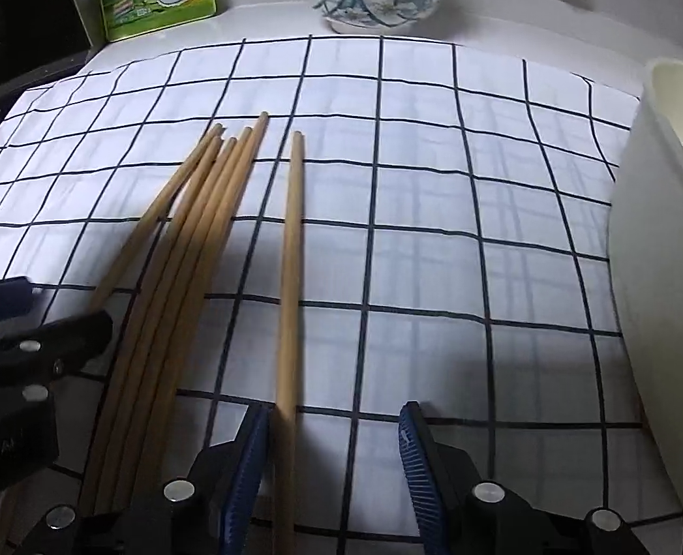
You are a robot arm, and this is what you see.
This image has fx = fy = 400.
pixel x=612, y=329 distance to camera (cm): 14
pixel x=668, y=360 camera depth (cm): 10
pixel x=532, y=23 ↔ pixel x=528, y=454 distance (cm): 42
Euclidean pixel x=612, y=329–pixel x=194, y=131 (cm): 23
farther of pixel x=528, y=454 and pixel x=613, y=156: pixel x=613, y=156
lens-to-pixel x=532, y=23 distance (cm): 33
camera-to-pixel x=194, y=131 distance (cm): 21
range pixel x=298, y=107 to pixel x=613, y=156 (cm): 20
